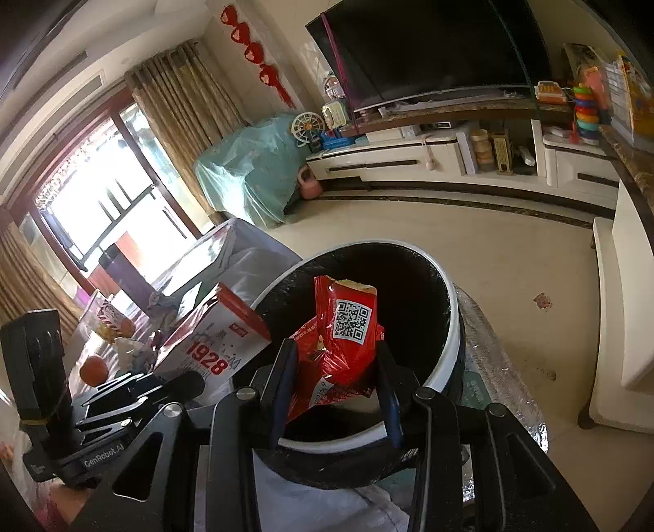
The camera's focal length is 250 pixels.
What's the depth to the spot at (301, 212) (inches)? No need to be exact.
approximately 63 inches
Which is at a greater distance from the camera, the spot at (535, 219) or the spot at (188, 417)?
the spot at (535, 219)
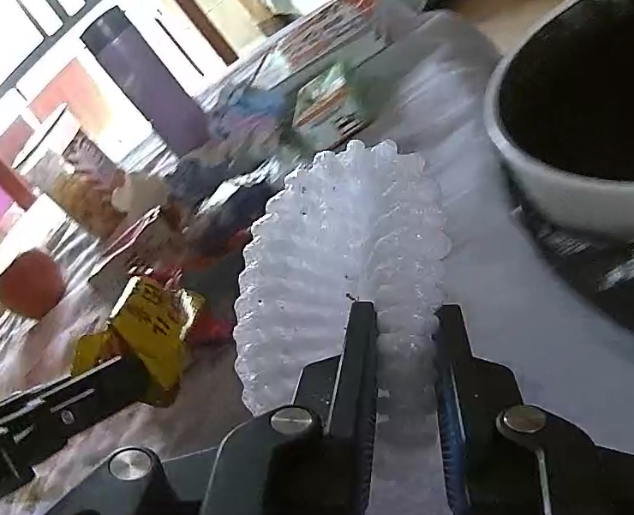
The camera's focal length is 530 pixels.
What's the depth to the spot at (544, 302) (inches)? No need to be exact.
approximately 7 inches
Which is at a greater distance from the camera, the spot at (419, 267) or the spot at (583, 218)?
the spot at (583, 218)
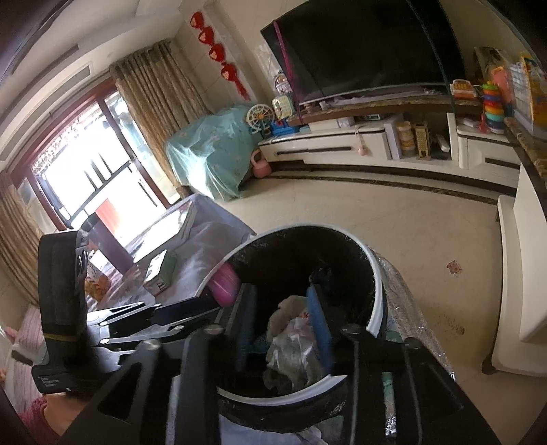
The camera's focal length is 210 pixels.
What's the depth to the spot at (262, 218) (inches)? No need to be exact.
approximately 50 inches
Which is at a greater distance from the camera, the spot at (154, 265) or the spot at (231, 117)?
the spot at (231, 117)
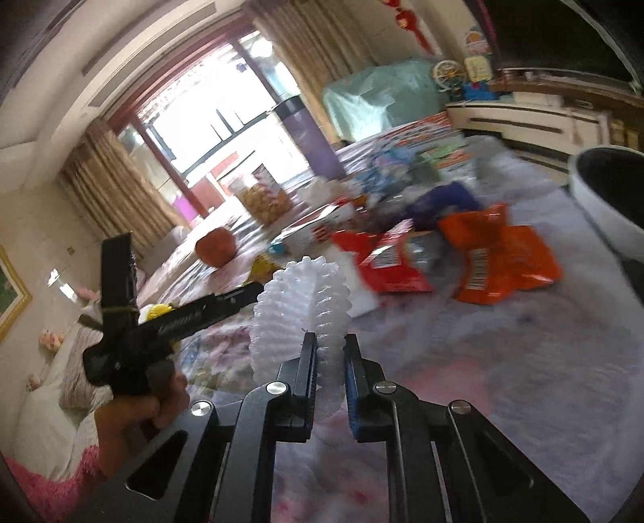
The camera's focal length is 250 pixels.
What's the depth to the spot at (342, 233) (inches)? No need to be exact.
approximately 7 inches
Which is at a greater distance from the camera, the spot at (502, 258) or the spot at (533, 357)?
the spot at (502, 258)
